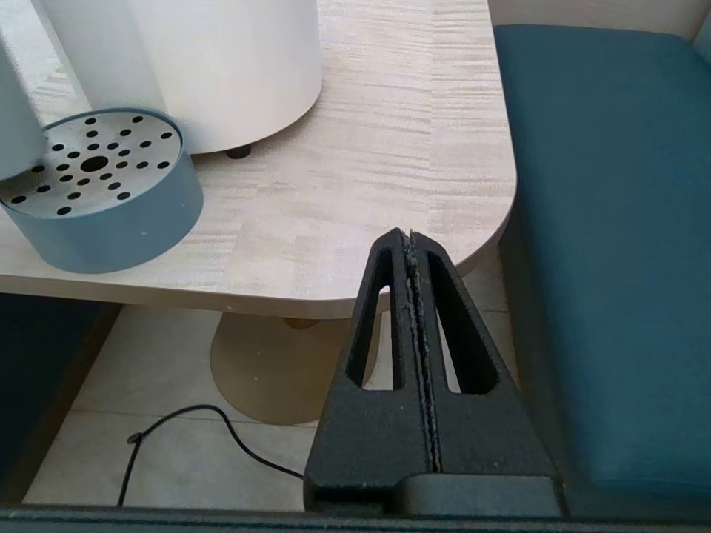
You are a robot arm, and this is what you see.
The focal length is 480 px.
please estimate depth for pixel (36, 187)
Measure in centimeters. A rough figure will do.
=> 30 centimeters
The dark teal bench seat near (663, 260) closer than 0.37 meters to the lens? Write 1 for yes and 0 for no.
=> 0
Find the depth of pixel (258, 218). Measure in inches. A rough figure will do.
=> 13 inches
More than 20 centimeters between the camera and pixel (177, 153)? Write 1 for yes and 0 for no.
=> 1
